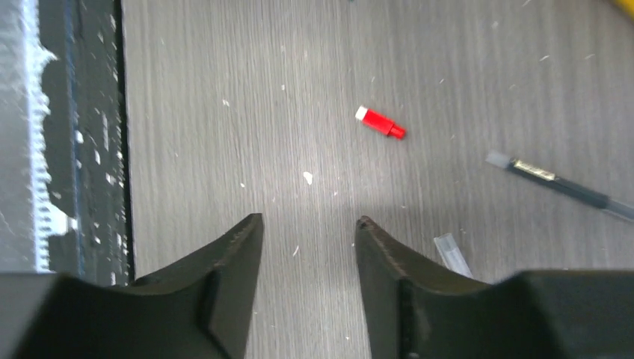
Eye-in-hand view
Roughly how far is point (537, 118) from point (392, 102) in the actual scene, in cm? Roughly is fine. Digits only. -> 10
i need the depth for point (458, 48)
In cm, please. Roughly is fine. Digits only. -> 25
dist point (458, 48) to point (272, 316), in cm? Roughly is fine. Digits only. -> 27
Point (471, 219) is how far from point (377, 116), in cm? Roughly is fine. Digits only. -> 11
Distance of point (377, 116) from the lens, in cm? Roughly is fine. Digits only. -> 26
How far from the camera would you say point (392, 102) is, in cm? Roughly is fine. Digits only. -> 26
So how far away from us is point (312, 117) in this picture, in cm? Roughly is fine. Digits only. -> 28
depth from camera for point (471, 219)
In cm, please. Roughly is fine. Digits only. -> 25
